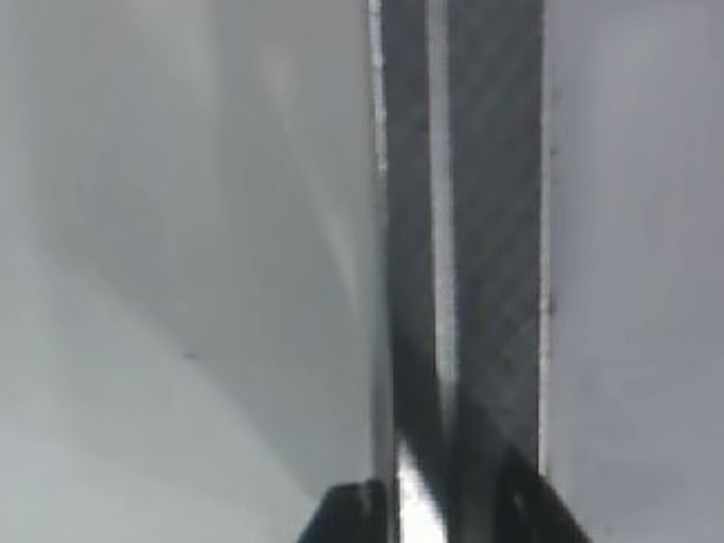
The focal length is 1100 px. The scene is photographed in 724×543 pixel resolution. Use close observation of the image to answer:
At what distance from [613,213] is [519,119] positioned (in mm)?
15

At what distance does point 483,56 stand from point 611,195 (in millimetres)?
20

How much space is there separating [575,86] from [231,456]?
55mm

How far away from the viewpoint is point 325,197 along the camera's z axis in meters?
0.113

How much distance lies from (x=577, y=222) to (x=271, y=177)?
32mm

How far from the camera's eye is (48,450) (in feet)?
0.402

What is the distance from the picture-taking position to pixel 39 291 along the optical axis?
0.380 feet

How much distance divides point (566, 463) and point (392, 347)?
0.082 feet

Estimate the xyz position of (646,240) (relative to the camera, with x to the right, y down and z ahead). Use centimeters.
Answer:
(3.0, -0.3, 11.5)

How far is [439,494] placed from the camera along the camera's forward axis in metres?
0.125

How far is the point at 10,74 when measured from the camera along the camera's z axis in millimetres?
108

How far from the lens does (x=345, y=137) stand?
0.111m

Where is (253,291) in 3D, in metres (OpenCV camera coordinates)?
(-0.011, 0.002, 0.116)

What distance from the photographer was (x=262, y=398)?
0.121 m

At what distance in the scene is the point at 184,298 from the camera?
0.382 feet

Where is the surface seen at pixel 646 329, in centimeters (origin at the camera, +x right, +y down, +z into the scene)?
(3.1, 0.6, 11.9)

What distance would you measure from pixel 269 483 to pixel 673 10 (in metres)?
0.067

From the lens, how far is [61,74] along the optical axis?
0.108 metres
